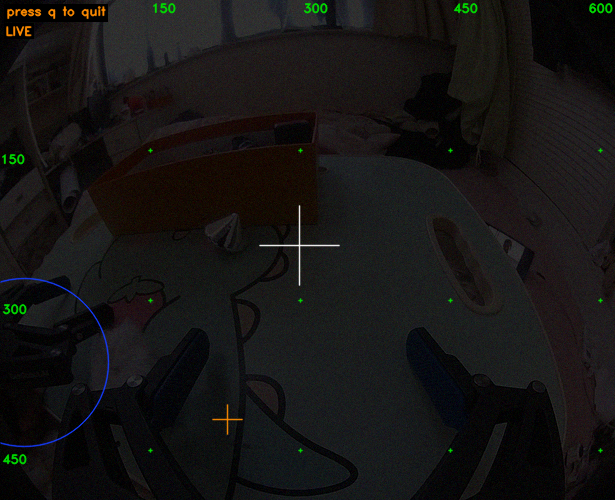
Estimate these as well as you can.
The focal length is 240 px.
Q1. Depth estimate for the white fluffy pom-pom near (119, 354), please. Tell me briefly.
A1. I'd estimate 83 mm.

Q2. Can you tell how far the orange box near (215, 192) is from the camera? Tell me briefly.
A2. Roughly 166 mm.

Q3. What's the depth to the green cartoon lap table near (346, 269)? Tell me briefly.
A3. It's about 153 mm away.

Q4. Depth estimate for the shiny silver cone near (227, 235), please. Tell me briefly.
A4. The shiny silver cone near (227, 235) sits about 155 mm away.

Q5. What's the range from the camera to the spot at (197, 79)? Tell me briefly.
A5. Around 1059 mm.

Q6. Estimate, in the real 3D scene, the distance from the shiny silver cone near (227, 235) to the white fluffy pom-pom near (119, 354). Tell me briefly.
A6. 104 mm

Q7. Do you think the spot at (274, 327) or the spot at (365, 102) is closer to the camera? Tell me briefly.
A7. Looks like the spot at (274, 327).

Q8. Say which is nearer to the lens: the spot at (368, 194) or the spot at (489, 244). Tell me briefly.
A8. The spot at (489, 244) is nearer the lens.

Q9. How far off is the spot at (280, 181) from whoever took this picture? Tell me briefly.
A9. Roughly 159 mm.

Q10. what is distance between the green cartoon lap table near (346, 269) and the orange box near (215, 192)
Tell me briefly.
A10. approx 112 mm

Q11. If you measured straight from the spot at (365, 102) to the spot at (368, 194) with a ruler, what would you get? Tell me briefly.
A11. About 1265 mm apart.

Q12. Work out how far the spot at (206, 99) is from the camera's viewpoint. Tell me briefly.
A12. Approximately 1164 mm.

